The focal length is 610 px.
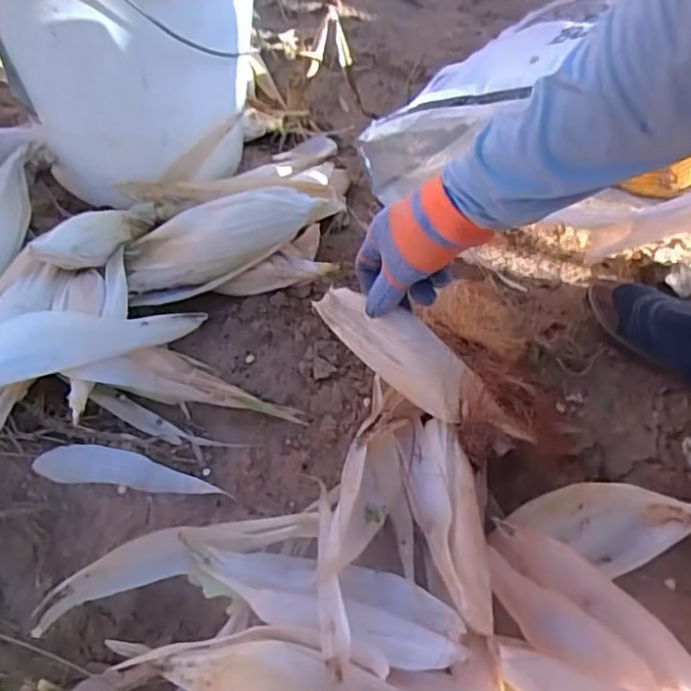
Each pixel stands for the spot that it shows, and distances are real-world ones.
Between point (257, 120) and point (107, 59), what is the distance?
334 mm

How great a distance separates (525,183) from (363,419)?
29.7cm

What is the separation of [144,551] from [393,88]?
77.7cm

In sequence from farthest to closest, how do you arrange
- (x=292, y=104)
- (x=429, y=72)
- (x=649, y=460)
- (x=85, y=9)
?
(x=429, y=72), (x=292, y=104), (x=649, y=460), (x=85, y=9)

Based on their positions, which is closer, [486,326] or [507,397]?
[507,397]

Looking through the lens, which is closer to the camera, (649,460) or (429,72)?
(649,460)

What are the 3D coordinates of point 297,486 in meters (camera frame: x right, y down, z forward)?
(-0.043, 0.128, 0.560)

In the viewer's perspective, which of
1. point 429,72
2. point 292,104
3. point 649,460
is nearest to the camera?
point 649,460

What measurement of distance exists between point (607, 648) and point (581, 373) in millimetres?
267

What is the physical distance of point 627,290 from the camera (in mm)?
647

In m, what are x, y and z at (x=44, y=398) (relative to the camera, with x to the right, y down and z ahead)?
(-0.278, 0.049, 0.567)

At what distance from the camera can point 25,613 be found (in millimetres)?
537

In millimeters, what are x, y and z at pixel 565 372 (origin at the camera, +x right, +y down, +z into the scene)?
(228, 28, 635)

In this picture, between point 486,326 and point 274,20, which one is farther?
point 274,20

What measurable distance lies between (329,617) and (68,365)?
0.966ft

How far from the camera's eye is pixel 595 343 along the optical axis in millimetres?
656

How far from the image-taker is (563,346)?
0.646 meters

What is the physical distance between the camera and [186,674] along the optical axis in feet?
1.469

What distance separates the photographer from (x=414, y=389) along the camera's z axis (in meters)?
0.527

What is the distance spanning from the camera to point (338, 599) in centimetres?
47.1

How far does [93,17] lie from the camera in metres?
0.518

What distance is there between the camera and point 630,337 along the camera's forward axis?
633mm

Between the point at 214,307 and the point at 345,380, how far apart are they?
16.2 centimetres
